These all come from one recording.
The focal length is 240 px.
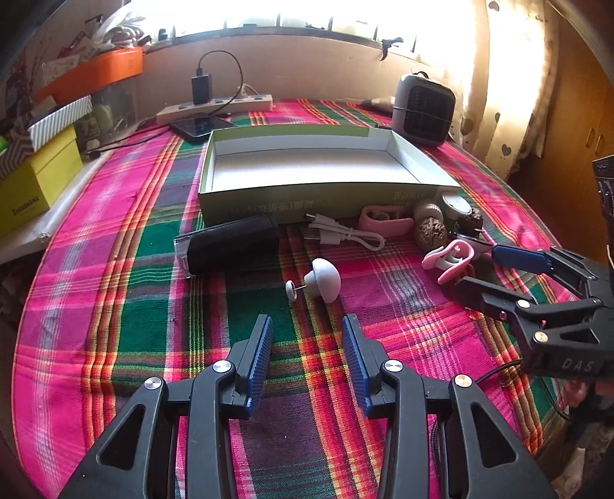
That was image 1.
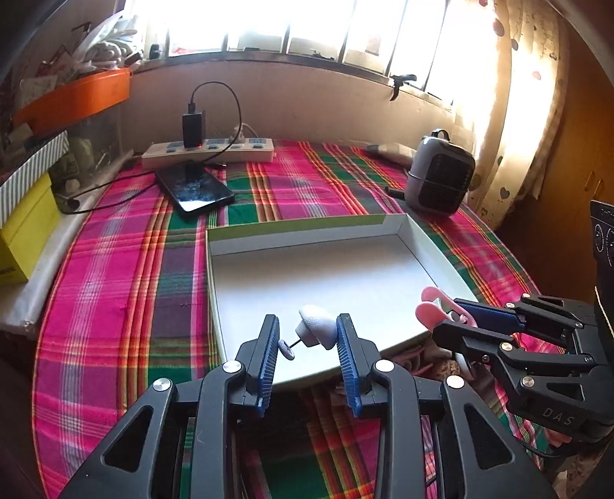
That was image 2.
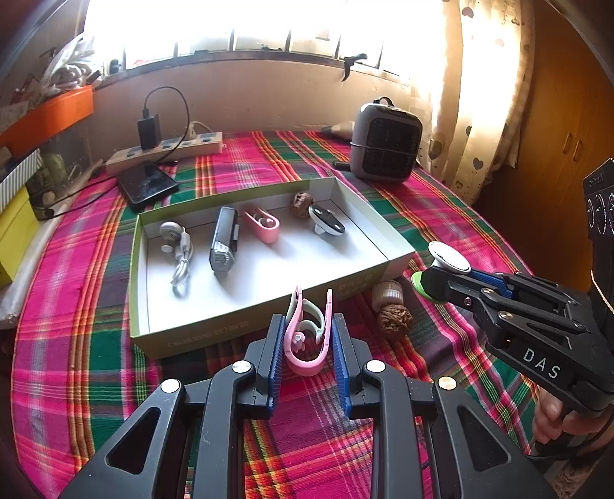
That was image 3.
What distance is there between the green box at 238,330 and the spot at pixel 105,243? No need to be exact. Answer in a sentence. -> That's roughly 21 centimeters.
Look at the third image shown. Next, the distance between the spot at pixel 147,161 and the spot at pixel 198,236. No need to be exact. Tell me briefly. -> Somewhere around 27 centimeters.
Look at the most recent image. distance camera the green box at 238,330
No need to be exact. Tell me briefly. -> Close to 16 centimeters.
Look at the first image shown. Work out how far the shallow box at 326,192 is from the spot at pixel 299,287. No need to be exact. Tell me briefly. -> Best guess: 7 centimeters.
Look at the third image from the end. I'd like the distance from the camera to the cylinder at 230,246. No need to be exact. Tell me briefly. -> About 14 centimeters.
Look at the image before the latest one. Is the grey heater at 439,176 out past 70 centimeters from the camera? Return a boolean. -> False
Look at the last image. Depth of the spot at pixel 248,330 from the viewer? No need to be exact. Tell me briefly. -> Somewhere near 16 centimeters.
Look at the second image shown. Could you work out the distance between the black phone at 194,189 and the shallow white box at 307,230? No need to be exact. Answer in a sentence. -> They're about 17 centimeters apart.
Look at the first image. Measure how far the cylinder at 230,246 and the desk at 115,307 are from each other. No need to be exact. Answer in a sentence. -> It's about 9 centimeters.
